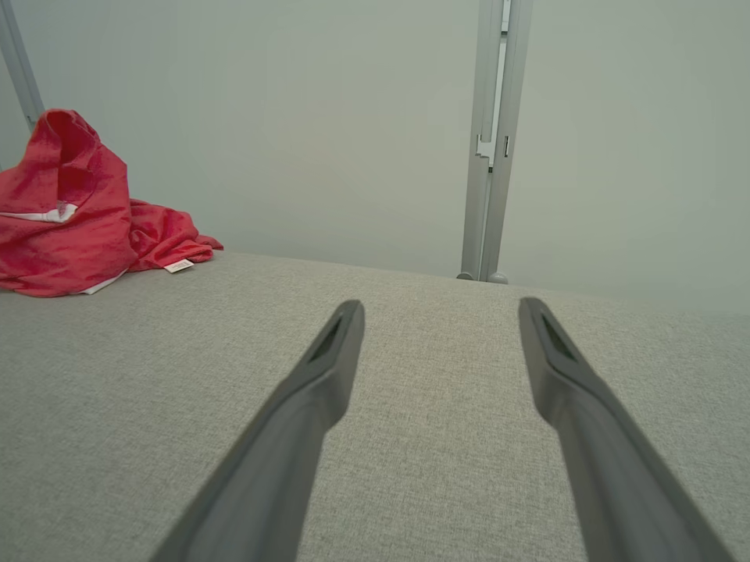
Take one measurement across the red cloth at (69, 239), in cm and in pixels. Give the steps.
Physical span ≈ 16.7 cm
Edges: (22, 292), (126, 178)
Span in pixels = √((126 - 22)² + (292 - 178)²) = 154 px
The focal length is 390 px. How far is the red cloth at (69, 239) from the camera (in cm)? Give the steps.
Depth = focal length · physical span / span in pixels = 390 · 16.7 / 154 = 42.3 cm
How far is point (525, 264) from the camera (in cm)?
75.7
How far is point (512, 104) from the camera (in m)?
0.640
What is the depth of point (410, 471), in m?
0.232
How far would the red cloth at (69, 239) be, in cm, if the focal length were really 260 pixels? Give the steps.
Depth = focal length · physical span / span in pixels = 260 · 16.7 / 154 = 28.2 cm
